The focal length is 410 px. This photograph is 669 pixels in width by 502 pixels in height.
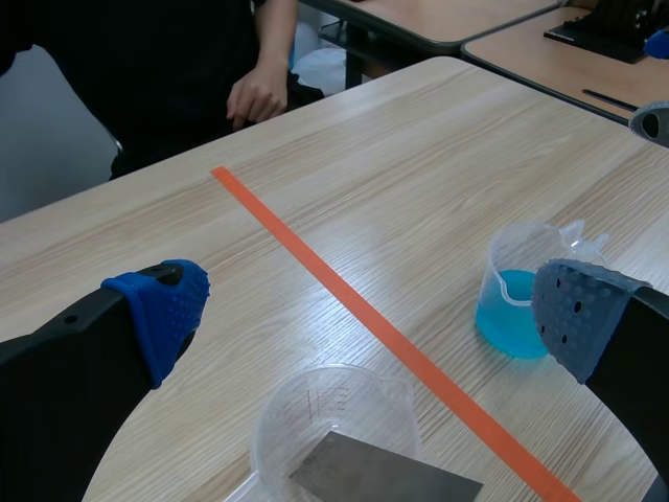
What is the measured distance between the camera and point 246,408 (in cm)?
32.5

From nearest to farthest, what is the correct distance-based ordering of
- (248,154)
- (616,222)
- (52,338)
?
1. (52,338)
2. (616,222)
3. (248,154)

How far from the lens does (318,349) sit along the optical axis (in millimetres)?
360

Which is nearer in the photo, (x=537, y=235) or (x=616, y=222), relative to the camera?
(x=537, y=235)

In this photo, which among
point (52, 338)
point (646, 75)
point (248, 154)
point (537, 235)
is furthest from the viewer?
point (646, 75)

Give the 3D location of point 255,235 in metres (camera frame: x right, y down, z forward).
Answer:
(-0.091, -0.026, 0.456)

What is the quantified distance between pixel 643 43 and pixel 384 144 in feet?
2.187

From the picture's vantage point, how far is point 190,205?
0.489 metres

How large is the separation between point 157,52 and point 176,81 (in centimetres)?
5.8

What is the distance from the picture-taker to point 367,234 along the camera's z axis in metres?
0.459

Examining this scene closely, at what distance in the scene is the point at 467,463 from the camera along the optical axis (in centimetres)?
29.7

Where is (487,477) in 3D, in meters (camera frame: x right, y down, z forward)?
(0.107, 0.156, 0.291)

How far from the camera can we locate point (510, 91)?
0.697 metres

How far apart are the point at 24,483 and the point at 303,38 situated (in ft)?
8.304

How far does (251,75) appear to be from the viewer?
2.564ft

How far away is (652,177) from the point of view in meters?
0.536

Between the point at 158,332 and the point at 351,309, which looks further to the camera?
the point at 351,309

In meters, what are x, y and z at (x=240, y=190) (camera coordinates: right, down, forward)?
(-0.120, -0.085, 0.509)

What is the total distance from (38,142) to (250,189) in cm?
63.0

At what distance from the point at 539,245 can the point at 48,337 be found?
1.199 ft

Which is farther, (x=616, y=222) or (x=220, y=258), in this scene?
(x=616, y=222)

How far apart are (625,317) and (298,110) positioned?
628 millimetres

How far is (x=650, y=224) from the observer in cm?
47.3
